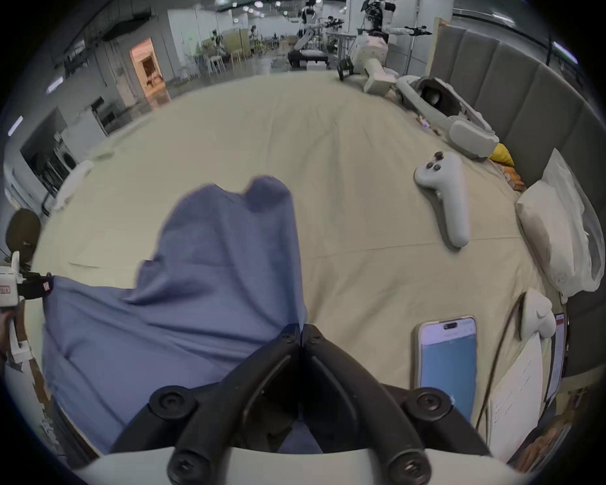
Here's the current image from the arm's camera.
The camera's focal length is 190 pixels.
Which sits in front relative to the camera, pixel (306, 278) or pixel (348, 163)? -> pixel (306, 278)
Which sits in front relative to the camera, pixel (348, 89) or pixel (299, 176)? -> pixel (299, 176)
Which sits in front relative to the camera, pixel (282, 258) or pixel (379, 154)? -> pixel (282, 258)
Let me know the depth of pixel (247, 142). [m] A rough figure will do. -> approximately 0.25 m
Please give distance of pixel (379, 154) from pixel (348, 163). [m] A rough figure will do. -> approximately 0.06 m
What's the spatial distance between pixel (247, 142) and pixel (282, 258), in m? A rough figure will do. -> approximately 0.21 m
